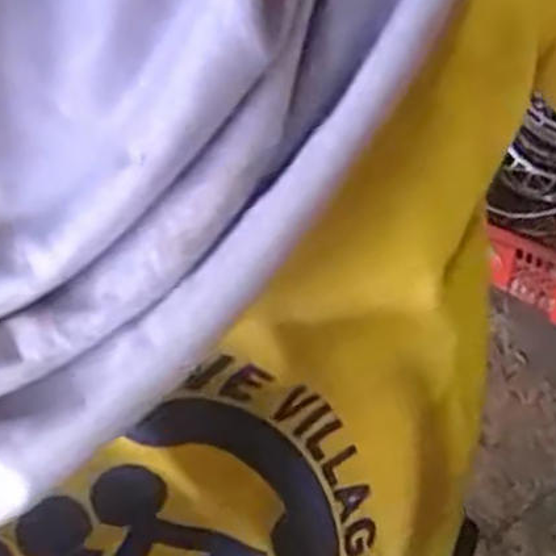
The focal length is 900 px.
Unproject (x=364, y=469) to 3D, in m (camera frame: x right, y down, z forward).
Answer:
(0.028, 0.063, 0.287)

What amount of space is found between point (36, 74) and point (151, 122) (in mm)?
27

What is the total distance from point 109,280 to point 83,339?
1.2 centimetres

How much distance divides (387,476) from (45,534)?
0.367 feet

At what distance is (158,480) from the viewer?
246 millimetres

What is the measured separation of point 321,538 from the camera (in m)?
0.28

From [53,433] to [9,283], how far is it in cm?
2.9

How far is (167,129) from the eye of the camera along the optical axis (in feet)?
0.52

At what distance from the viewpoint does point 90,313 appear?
0.17m

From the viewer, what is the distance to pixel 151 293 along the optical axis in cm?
16.6

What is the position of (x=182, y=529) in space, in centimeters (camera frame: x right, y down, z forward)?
(-2.7, 7.3, 25.6)

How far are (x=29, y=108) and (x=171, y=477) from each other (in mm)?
108

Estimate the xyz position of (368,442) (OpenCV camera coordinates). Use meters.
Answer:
(0.029, 0.053, 0.284)

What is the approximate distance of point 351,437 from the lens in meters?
0.28

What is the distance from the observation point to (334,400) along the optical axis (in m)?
0.27

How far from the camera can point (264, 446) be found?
0.856 feet

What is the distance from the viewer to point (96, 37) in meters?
0.17
